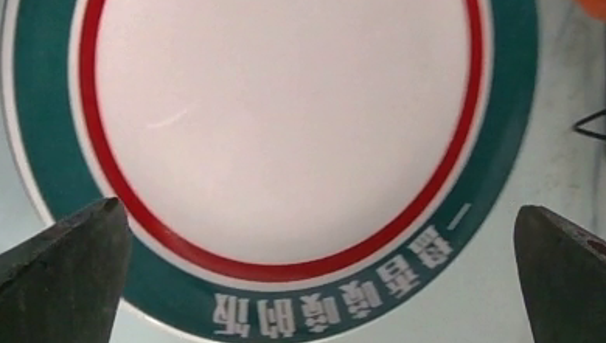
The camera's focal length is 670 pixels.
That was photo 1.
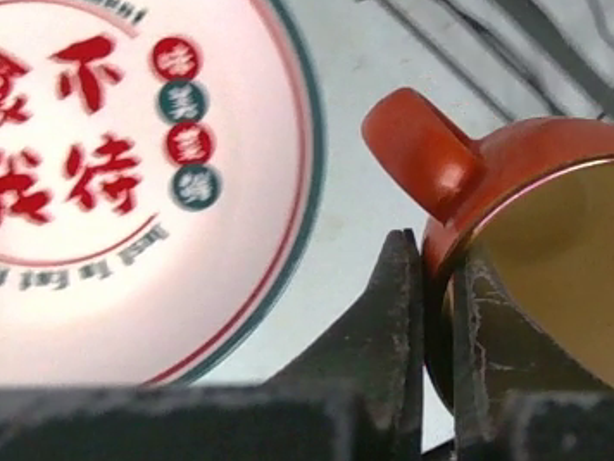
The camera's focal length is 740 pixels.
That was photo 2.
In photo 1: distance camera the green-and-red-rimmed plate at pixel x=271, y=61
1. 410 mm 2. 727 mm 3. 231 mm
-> 3
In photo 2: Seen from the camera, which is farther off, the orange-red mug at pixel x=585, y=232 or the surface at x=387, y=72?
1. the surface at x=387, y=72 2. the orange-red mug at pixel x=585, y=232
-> 1
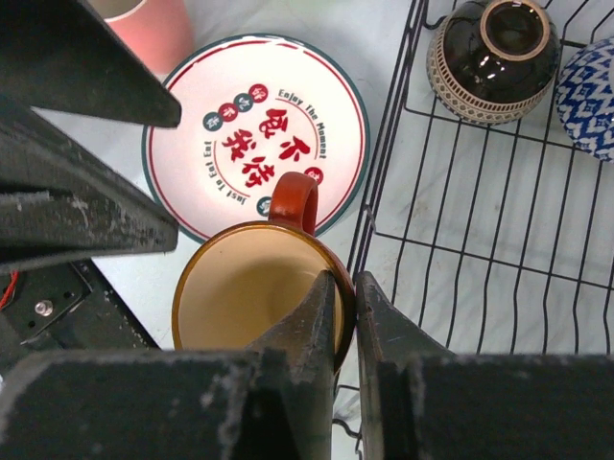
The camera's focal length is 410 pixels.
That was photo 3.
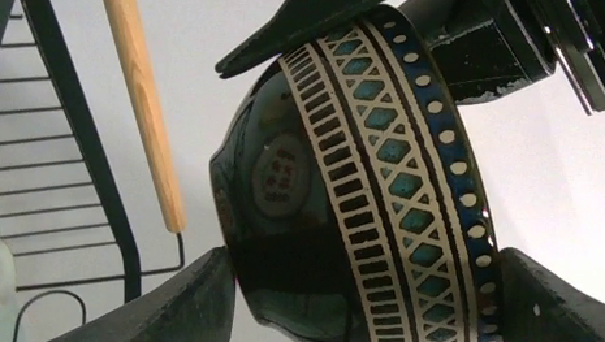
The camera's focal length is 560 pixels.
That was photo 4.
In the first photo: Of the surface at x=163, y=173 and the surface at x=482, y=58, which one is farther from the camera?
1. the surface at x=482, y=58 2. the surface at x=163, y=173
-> 1
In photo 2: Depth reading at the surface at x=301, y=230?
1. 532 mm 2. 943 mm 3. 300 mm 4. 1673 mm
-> 3
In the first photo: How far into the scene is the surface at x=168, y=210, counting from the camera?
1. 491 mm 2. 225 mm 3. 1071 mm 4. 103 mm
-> 2
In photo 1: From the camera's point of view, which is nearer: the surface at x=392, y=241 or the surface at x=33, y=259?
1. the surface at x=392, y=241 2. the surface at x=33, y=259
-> 2
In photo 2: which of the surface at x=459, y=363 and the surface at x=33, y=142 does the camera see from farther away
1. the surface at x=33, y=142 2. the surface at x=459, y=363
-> 1
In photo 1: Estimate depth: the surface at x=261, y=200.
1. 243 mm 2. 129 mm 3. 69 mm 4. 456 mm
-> 1
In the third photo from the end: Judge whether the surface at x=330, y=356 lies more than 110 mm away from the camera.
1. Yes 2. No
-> 2
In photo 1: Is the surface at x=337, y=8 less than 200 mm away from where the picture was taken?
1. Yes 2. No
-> 2
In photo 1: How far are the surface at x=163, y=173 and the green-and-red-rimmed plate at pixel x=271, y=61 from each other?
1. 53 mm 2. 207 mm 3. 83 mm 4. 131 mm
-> 1
